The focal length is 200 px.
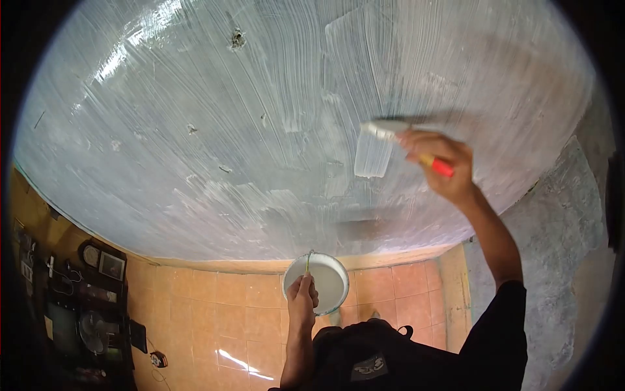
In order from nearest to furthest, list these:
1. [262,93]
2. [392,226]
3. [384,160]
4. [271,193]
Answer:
[262,93] < [384,160] < [271,193] < [392,226]

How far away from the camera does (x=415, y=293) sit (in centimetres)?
134.6

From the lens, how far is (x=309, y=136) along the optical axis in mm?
340

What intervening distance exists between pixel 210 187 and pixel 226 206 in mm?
102

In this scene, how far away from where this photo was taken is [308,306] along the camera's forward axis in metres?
0.372

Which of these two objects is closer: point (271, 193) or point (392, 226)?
point (271, 193)

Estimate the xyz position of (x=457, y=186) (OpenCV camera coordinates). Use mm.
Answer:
(180, -20, 209)

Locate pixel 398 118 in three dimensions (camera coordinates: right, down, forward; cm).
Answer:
(14.2, -14.3, 30.2)

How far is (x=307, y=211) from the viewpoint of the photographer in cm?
59.7

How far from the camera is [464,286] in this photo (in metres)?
1.042

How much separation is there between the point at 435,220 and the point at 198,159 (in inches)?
33.49

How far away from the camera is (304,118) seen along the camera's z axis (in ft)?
1.001

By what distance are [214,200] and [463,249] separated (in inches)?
59.50

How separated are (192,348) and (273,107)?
6.537 ft

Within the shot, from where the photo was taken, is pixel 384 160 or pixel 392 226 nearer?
pixel 384 160

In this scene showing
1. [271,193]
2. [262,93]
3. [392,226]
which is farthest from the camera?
[392,226]

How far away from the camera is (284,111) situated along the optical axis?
0.291m

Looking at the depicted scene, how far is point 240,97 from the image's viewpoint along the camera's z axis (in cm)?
25.9

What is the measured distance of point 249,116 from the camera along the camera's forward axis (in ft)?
0.961

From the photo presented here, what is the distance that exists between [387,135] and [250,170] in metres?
0.293

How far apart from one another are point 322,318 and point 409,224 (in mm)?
1000

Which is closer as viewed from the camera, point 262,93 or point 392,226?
point 262,93

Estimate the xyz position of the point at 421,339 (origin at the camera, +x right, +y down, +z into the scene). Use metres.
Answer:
(0.837, 1.092, 1.154)
